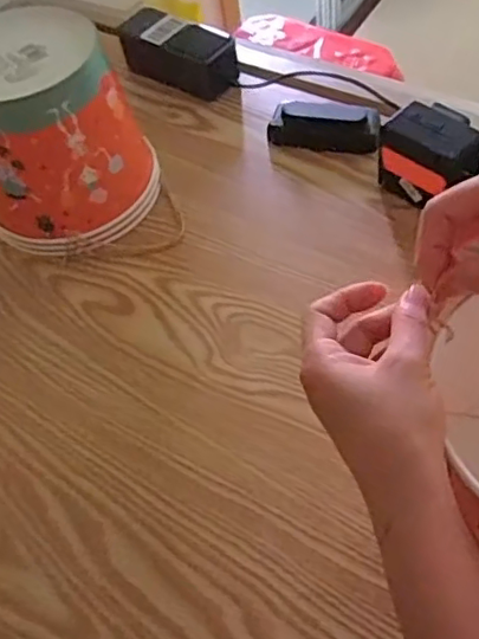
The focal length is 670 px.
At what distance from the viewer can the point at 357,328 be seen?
365 mm

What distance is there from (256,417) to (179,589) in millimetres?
127

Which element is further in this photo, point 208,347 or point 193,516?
point 208,347

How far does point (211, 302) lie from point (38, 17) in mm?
275

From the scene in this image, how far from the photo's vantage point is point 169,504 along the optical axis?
1.492 ft

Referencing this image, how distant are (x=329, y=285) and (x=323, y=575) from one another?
22.7cm

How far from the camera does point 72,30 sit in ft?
1.795

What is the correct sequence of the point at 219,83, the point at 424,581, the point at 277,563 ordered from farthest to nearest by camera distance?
the point at 219,83 > the point at 277,563 > the point at 424,581

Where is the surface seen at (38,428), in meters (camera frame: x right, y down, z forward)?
(-0.146, 0.079, 0.497)

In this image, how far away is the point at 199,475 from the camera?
0.466m

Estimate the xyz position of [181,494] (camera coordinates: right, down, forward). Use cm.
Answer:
(-3.9, 11.8, 45.9)

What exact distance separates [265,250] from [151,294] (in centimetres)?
10.4

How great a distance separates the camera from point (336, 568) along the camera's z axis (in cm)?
41.7

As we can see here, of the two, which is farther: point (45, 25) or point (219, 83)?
point (219, 83)

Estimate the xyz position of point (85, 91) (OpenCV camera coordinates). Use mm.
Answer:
(-118, -175, 518)

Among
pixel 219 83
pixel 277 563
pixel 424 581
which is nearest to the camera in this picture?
pixel 424 581

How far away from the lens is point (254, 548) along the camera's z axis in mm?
430

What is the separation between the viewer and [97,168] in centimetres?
55.3

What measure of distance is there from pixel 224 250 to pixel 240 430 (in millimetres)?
171

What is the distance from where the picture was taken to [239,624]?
404mm

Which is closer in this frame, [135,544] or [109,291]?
[135,544]

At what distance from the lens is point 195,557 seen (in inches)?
16.98

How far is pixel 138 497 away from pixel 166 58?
18.17 inches
